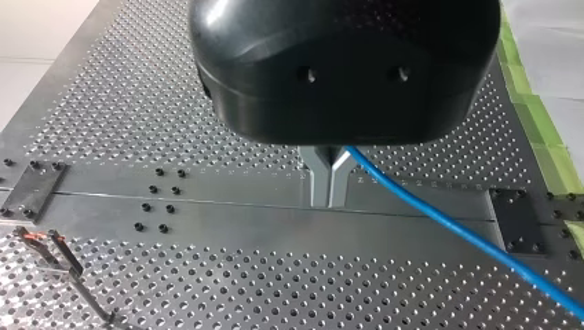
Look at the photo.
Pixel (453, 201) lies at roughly 55.3 cm from the camera.
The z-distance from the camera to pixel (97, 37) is 78.7 cm.
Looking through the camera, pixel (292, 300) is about 46.0 cm away.
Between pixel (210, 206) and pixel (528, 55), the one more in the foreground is pixel (210, 206).
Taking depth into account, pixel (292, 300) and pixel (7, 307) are 30.7 cm apart.
